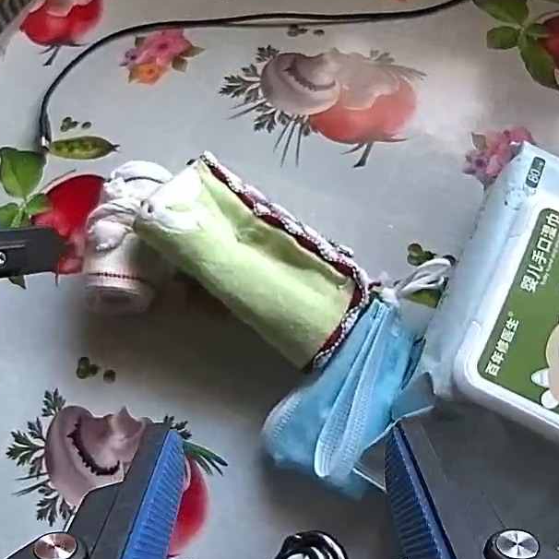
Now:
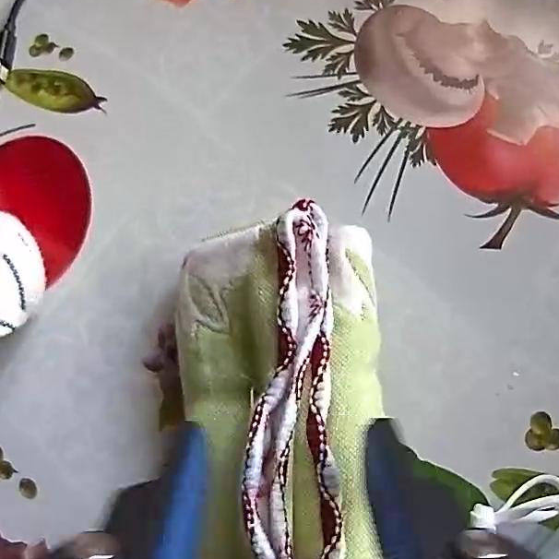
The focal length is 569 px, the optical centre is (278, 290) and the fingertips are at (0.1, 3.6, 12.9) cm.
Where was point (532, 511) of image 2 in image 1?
[416, 285]
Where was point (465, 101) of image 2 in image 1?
[329, 95]
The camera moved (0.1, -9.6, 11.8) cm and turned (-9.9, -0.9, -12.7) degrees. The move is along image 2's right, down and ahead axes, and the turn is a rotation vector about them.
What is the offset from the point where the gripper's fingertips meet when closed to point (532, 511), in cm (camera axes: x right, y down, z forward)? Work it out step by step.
Same point in image 1: (416, 285)
Lens distortion: too large to triangulate
Depth by eye ~ 14.4 cm
Right of the camera ~ 7.3 cm
Down from the camera ~ 6.4 cm
Offset = (right, down, depth) - fingertips = (7.3, 6.4, 14.4) - (0.1, 3.6, 12.9) = (7.2, 2.8, 1.5) cm
If I closed now, would that point be between the fingertips? no
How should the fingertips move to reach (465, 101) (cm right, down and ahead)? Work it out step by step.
Same point in image 1: (329, 95)
Lens distortion: large, but it mostly cancels out here
Corrected for the turn = (329, 95) rotated by (9.9, 0.9, 12.7) degrees = (399, -4)
Disparity in y = -4 - 101 = -105 px
Pixels from centre = -4 - 290 = -294 px
Depth = (focal length * move down - pixels from centre * move ahead) / disparity = (569 * (-9.6) - (-294) * 11.8) / (-105) = (-5462.4 - (-3469.2)) / (-105) = -1993.2 / (-105) = 19.0 cm
Right of the camera ~ 6.7 cm
Down from the camera ~ -6.9 cm
Offset = (right, down, depth) - fingertips = (6.7, -6.9, 19.0) - (0.1, 3.6, 12.9) = (6.6, -10.5, 6.1) cm
If I closed now, would that point be between the fingertips? no
